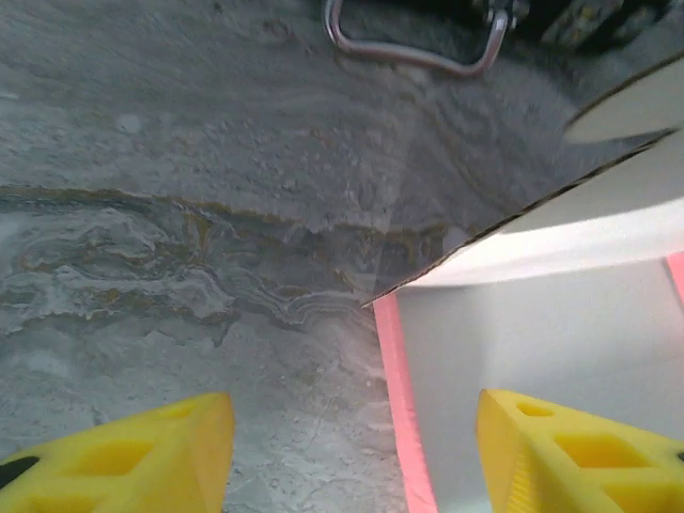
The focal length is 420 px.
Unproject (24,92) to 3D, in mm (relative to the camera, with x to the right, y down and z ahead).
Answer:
(-153, -78, 197)

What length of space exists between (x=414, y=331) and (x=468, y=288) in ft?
0.129

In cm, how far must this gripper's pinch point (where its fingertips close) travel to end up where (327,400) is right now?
10.8

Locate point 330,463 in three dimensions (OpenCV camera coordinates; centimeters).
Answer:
(-0.7, 9.4, 18.9)

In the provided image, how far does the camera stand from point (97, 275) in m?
0.186

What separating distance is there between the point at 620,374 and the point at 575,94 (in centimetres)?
18.0

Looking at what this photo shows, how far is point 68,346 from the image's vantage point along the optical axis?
17.6cm

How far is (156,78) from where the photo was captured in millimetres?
213

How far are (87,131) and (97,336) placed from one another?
98 millimetres

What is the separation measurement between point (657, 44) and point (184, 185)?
0.348 m

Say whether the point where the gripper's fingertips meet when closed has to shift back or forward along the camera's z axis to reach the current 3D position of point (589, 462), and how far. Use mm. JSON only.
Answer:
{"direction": "back", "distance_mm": 21}

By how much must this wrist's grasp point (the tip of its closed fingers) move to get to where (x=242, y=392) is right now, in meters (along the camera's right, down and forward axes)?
(-0.049, 0.026, 0.095)

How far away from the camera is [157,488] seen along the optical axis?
2.39 inches

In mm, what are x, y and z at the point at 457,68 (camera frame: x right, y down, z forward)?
(66, -112, 247)

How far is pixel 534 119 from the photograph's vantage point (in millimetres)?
263

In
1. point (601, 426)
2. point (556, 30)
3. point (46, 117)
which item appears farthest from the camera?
point (556, 30)

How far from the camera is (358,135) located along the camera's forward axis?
0.232 meters

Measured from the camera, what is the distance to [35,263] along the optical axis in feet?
0.594

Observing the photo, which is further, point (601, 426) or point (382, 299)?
point (382, 299)

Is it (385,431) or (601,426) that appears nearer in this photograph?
(601,426)

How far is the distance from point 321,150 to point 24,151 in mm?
139

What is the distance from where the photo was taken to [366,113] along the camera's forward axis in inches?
9.31

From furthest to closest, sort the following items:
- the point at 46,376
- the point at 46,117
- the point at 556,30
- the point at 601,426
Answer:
1. the point at 556,30
2. the point at 46,117
3. the point at 46,376
4. the point at 601,426

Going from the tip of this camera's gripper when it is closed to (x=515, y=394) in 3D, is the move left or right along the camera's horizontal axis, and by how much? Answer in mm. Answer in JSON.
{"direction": "right", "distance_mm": 33}

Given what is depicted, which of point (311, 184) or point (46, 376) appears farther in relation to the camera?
point (311, 184)

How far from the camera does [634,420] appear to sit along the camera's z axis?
22.9 cm

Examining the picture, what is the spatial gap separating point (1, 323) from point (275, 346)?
0.373ft
